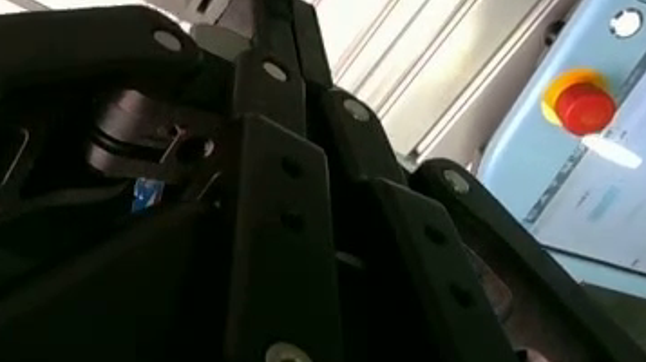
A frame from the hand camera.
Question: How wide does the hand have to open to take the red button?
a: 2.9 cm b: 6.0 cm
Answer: a

